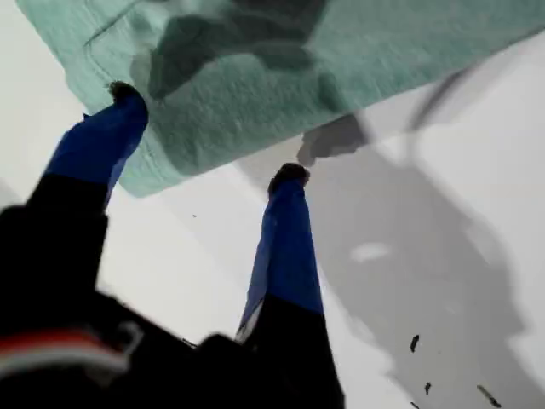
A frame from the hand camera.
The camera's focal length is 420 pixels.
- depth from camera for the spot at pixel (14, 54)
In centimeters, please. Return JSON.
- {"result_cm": 17.4}
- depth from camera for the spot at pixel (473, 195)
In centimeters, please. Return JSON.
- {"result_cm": 14.0}
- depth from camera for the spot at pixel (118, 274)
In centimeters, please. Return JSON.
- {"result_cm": 25.0}
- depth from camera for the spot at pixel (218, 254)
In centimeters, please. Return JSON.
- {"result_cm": 20.7}
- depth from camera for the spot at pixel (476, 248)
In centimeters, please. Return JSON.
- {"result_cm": 15.2}
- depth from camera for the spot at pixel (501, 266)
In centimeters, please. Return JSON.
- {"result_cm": 15.2}
